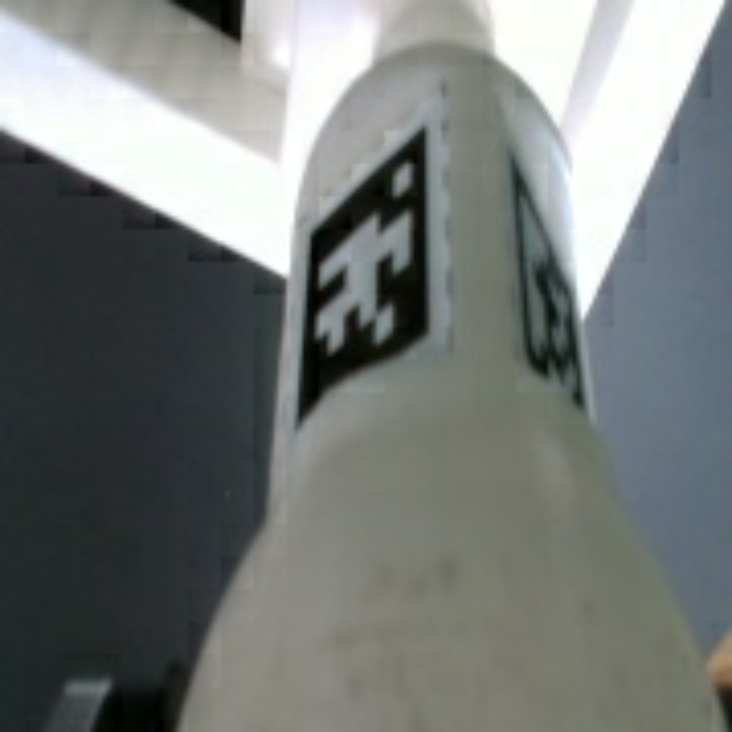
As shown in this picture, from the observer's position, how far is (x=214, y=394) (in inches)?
9.99

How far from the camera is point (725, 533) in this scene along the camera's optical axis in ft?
0.913

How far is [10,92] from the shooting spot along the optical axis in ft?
0.567

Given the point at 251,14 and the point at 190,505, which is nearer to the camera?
the point at 251,14

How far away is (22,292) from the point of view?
0.237m

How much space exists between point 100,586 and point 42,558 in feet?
0.081

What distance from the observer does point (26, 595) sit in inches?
11.99

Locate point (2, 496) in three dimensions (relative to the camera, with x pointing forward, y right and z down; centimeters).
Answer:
(27.8, -15.3, 3.1)

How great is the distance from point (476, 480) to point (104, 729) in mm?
56

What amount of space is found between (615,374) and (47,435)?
22.4cm

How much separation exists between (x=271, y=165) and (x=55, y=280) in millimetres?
101

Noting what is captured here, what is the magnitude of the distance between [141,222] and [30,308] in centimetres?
5.0

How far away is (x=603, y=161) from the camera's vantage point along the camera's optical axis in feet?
0.569

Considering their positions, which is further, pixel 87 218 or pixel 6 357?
pixel 6 357

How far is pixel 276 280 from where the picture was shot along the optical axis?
0.231m

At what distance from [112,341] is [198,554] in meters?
0.072

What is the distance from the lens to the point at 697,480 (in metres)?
0.266

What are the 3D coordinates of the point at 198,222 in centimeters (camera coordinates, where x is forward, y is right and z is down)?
(18.6, -4.8, -2.3)

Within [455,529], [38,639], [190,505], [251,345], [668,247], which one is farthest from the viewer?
[38,639]

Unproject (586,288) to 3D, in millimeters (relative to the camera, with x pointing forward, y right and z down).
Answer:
(190, 66, -13)

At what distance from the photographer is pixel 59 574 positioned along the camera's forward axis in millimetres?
298

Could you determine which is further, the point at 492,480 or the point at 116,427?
the point at 116,427

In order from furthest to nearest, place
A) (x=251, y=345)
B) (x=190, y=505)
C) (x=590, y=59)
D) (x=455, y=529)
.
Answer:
(x=190, y=505), (x=251, y=345), (x=590, y=59), (x=455, y=529)
